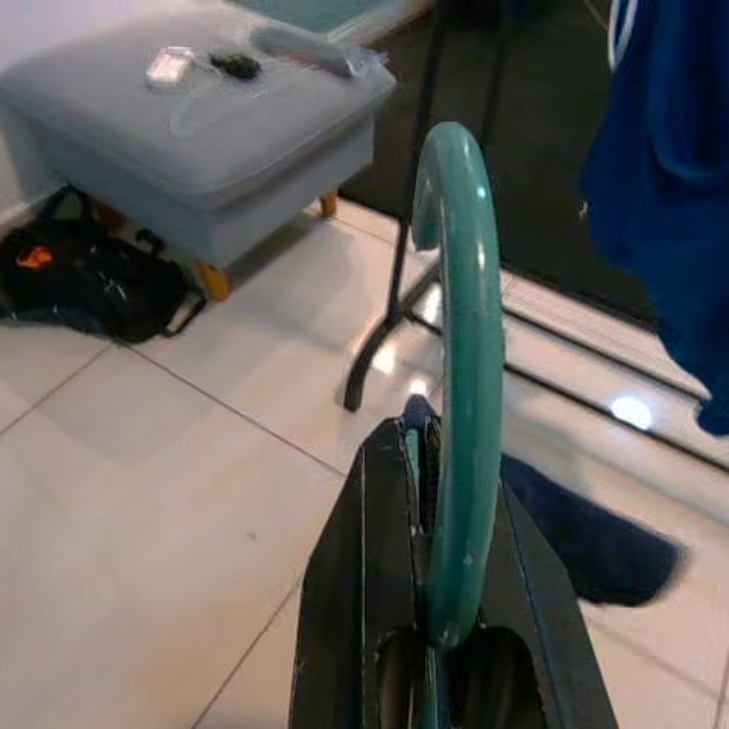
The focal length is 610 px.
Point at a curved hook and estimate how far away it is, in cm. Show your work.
Position in the image: (453, 219)
Edge pixels: (452, 123), (471, 627)
Apparent span = sqrt((471 - 452)^2 + (627 - 123)^2) = 504 px
Actual span ≈ 6.0 cm
Distance from the camera = focal length * actual span / apparent span = 610 * 6.0 / 504 = 7.3 cm
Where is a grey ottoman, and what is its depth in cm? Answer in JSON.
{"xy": [214, 160], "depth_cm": 89.9}
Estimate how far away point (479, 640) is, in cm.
6.7
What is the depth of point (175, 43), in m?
1.111
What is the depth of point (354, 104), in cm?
106.9
